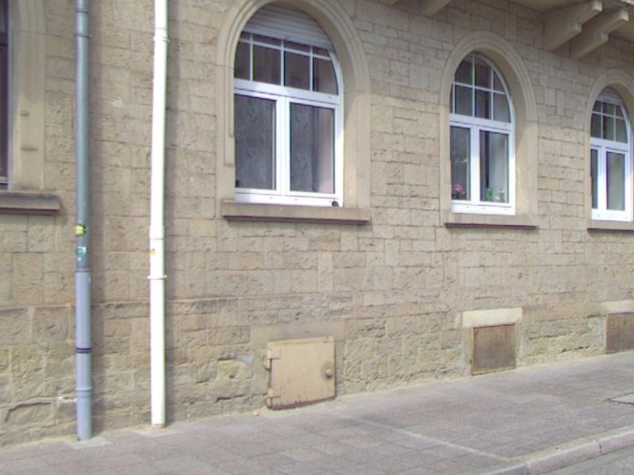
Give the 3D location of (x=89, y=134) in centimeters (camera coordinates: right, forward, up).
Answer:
(-180, 639, 78)

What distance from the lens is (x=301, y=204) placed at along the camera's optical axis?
771 centimetres

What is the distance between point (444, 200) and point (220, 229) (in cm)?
305

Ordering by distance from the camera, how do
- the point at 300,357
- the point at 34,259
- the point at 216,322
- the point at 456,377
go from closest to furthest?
the point at 34,259 < the point at 216,322 < the point at 300,357 < the point at 456,377

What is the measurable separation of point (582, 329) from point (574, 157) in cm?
222

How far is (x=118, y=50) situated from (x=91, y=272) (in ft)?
5.76

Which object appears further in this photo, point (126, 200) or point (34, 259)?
point (126, 200)

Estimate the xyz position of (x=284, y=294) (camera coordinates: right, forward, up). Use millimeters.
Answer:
(-303, 7553, -519)

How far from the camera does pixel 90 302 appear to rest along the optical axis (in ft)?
20.3

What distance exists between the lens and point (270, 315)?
7469 mm

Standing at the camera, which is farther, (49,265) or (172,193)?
(172,193)

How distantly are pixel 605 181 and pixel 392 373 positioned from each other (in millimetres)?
5226

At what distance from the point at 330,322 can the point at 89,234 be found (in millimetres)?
2635

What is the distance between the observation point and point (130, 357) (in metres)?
6.53

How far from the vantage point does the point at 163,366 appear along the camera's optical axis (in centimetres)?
662

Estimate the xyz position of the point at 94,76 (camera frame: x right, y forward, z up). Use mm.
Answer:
(-1758, 6413, 1229)

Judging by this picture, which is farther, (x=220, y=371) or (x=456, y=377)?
(x=456, y=377)

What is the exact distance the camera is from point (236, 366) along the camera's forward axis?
7208mm

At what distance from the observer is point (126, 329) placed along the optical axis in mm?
6514

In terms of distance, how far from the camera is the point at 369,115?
8.35 m

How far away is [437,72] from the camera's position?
29.7ft

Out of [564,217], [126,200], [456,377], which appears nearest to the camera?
[126,200]

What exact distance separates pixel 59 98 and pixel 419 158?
405cm
